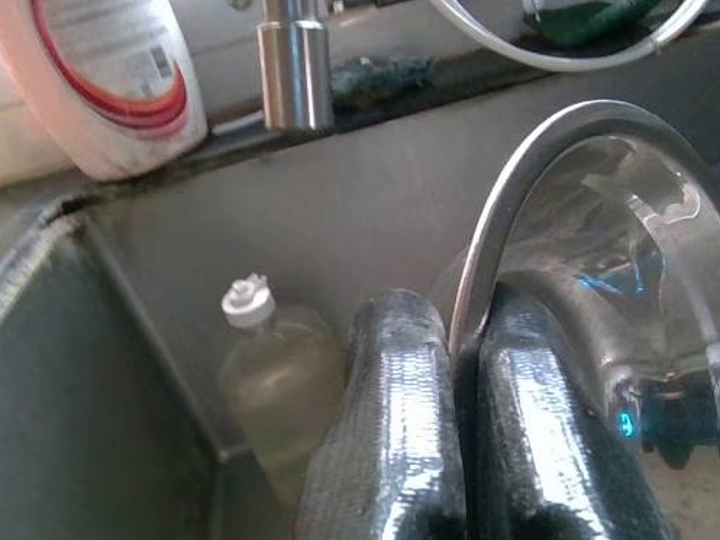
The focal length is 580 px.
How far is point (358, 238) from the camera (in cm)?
37.2
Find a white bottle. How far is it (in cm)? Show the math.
Location: (90, 41)
Opposite edges: (13, 74), (171, 8)
Apparent size = √((171 - 13)² + (74 - 8)²) = 171 px
Physical size ≈ 9.0 cm
Depth = focal length × physical size / apparent size = 580 × 9.0 / 171 = 30.5 cm
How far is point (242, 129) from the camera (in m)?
0.36
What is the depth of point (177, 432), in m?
0.37
